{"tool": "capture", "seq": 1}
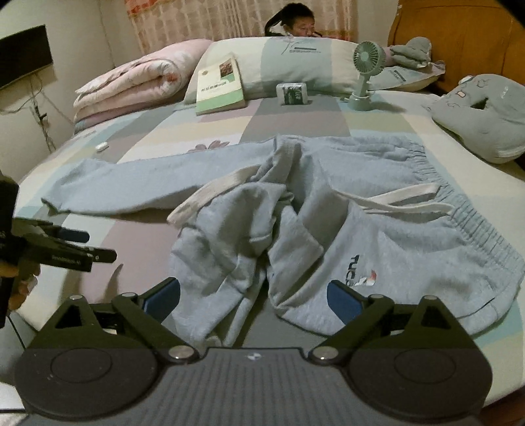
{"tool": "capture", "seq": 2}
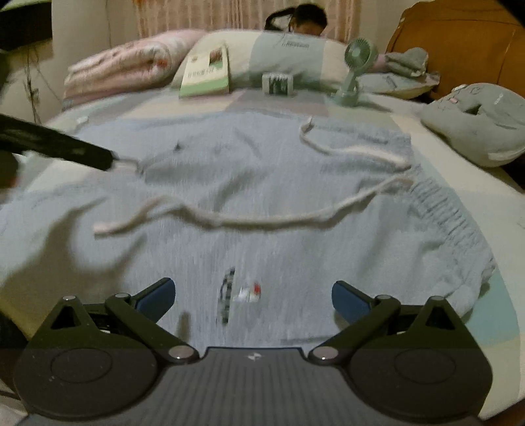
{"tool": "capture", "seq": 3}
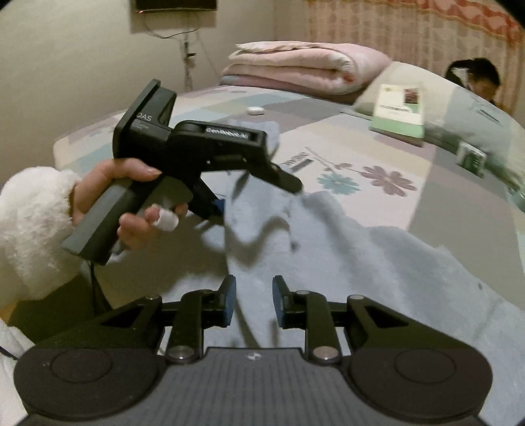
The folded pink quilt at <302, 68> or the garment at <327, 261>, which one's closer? garment
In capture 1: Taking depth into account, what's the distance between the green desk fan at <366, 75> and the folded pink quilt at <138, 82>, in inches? 38.6
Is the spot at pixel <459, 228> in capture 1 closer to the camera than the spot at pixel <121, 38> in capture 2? Yep
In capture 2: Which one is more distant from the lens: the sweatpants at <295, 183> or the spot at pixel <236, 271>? sweatpants at <295, 183>
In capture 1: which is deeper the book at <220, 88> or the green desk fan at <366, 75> book
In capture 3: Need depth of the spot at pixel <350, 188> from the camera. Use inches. 14.9
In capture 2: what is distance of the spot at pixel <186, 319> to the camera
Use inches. 6.4
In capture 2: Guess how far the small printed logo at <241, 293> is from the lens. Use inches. 7.0
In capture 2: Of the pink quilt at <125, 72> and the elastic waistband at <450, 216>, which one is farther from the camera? pink quilt
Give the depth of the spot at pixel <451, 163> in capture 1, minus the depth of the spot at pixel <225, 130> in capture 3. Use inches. 6.4
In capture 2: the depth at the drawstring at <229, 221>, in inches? 9.0
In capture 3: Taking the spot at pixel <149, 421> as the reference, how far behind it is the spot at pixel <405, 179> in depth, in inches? 14.6
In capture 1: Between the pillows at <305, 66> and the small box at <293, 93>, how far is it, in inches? 6.1
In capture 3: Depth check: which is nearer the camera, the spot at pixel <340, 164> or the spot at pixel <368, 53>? spot at pixel <340, 164>
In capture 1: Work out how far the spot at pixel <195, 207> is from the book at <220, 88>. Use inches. 27.1
